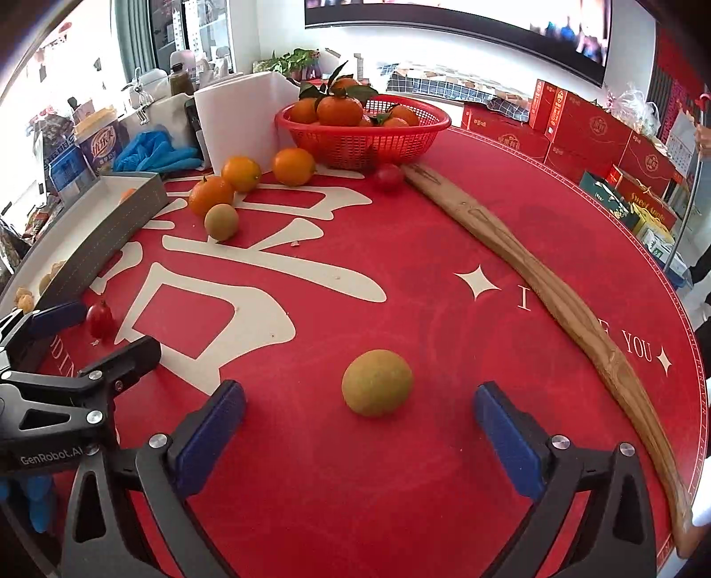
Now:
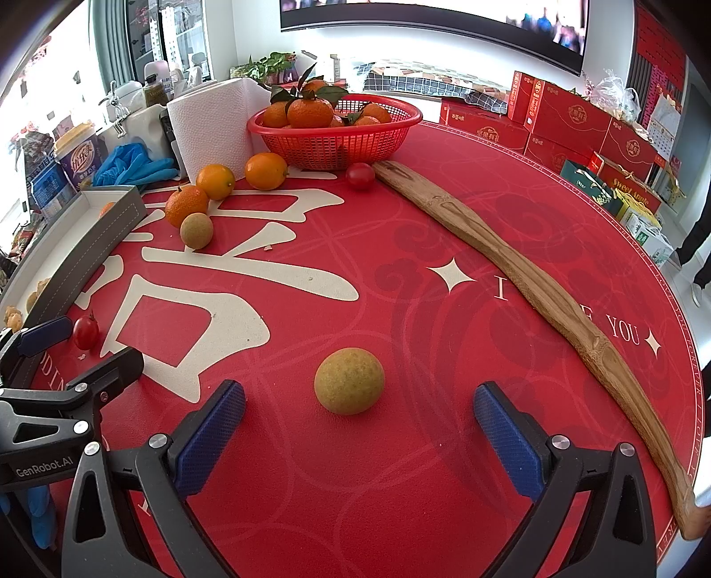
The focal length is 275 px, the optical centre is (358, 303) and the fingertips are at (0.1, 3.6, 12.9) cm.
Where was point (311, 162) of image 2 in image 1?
[339, 160]
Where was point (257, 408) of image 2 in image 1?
[279, 406]
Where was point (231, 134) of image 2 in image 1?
[258, 127]
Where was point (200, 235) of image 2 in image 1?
[226, 227]
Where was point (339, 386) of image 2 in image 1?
[368, 388]
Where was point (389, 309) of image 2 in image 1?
[416, 313]
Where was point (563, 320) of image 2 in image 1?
[582, 333]
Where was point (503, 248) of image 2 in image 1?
[528, 258]
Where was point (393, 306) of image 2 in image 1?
[420, 309]
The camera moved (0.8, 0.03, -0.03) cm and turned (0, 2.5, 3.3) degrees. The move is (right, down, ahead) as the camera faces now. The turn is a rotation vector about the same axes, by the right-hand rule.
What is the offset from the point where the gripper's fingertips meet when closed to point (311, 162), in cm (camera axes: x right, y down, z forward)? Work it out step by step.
Same point in image 1: (339, 160)
Lens distortion: too large to triangulate
Depth ≈ 21.4 cm
Right of the camera ≈ -4.1 cm
Down from the camera ≈ -12.3 cm
Offset = (right, down, depth) − fingertips = (-4.1, -12.3, 21.4) − (0.1, 3.6, 12.9) = (-4.2, -15.9, 8.5) cm
Is that point where the fingertips would close? no
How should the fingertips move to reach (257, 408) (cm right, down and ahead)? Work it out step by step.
Same point in image 1: (279, 406)
Lens distortion: too large to triangulate
Depth ≈ 10.9 cm
Right of the camera ≈ -4.4 cm
Down from the camera ≈ 4.6 cm
Offset = (right, down, depth) − fingertips = (-4.4, 4.6, 10.9) − (0.1, 3.6, 12.9) = (-4.5, 1.0, -2.0) cm
Is that point where the fingertips would close? maybe
